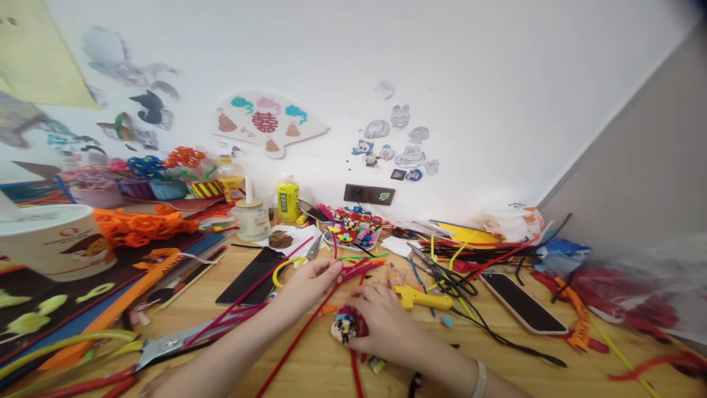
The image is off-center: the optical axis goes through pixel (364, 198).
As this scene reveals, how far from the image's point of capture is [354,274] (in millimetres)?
388

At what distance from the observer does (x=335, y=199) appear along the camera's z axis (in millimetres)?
626

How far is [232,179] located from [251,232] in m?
0.26

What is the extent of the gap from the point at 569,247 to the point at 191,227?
3.102ft

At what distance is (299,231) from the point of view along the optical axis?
50.2 cm

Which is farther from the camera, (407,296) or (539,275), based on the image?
(539,275)

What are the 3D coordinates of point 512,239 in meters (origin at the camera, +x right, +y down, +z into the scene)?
(0.461, 0.169, 0.547)

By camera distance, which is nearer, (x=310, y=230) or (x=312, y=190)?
(x=310, y=230)

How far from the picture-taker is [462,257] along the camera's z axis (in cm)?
48.5

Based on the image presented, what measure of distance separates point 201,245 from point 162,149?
438 mm

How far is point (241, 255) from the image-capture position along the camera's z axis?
0.41m

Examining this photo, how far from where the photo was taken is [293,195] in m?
0.53

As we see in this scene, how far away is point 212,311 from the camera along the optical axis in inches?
10.96

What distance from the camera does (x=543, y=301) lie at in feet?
1.25

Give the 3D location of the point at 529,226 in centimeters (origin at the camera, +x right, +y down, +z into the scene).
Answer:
(52.9, 11.9, 56.4)

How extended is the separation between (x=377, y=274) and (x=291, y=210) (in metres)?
0.35

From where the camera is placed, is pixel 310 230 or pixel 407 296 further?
pixel 310 230

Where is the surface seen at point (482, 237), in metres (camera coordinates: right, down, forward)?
(0.419, 0.186, 0.621)

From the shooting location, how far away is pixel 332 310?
30.3cm

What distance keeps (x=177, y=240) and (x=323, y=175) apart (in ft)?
1.33

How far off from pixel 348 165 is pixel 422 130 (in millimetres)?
256
